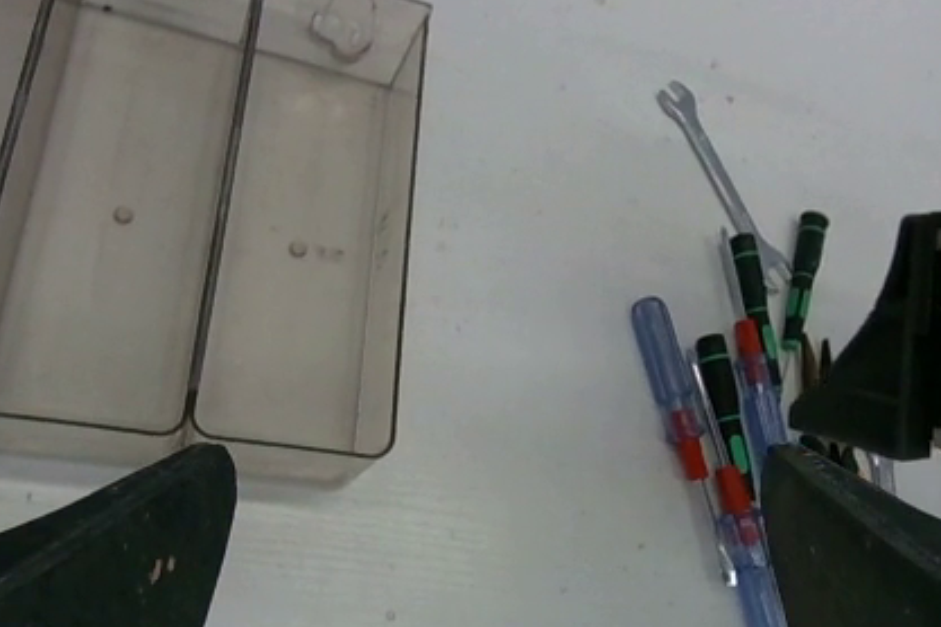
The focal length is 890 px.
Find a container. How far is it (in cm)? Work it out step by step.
Location: (398, 215)
Edge pixels: (231, 197), (410, 221)
Span in pixels = sqrt((410 - 231)^2 + (221 - 197)^2) = 181 px
Actual span: about 8.6 cm
Distance from the camera = focal length * actual span / span in pixels = 890 * 8.6 / 181 = 42.3 cm
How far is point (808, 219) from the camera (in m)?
0.557
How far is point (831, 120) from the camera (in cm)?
61.2
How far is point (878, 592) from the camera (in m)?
0.101
